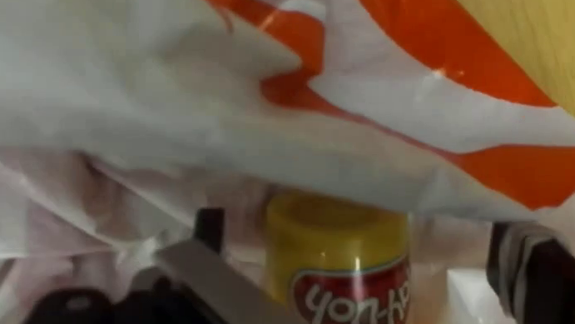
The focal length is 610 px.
- the yellow container distance from viewpoint (cm): 14.9
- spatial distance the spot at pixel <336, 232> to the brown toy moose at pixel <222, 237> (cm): Not in frame.
- the spot at pixel <429, 287> depth estimate (cm): 18.5
